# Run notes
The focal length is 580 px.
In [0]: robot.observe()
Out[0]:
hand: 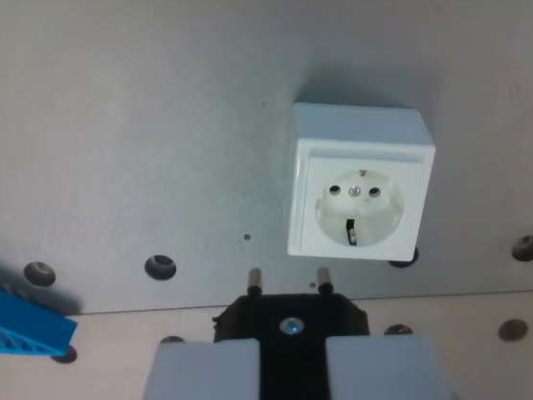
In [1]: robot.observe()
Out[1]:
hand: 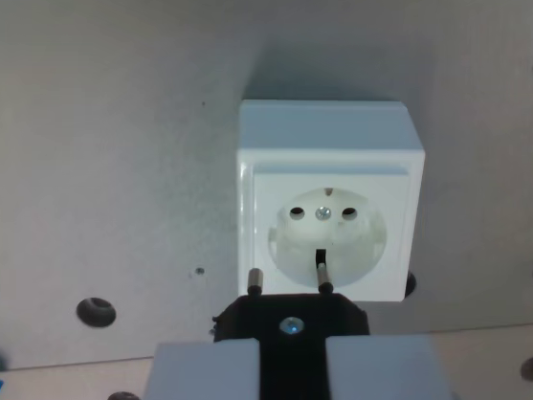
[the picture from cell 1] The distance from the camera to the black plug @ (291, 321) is 12 centimeters.
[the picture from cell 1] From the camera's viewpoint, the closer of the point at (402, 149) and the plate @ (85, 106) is the point at (402, 149).
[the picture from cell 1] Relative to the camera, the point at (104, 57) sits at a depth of 22 centimeters.
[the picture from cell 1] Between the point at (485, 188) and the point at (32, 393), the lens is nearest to the point at (485, 188).
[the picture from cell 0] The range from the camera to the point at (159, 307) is 36 centimeters.
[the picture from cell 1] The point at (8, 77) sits 22 centimeters from the camera.
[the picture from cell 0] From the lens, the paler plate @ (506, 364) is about 38 centimeters away.
